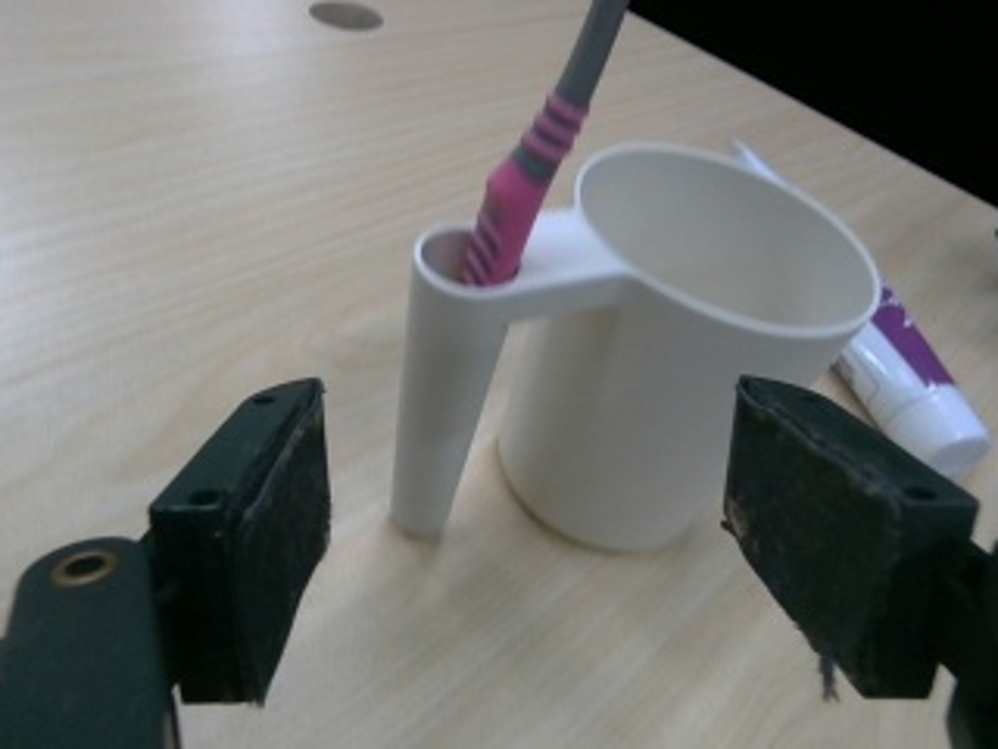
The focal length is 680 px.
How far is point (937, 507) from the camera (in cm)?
6.5
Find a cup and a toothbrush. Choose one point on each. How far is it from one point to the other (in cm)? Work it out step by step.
Cup: at (625, 382), depth ≈ 15.9 cm
Toothbrush: at (519, 179), depth ≈ 12.0 cm
Difference across the image ≈ 4.5 cm
Depth difference = 15.9 − 12.0 = 3.9 cm
Total distance = √(difference across the image² + depth difference²) = √(4.5² + 3.9²) = 6.0 cm
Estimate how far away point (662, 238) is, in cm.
19.9
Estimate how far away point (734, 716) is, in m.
0.18
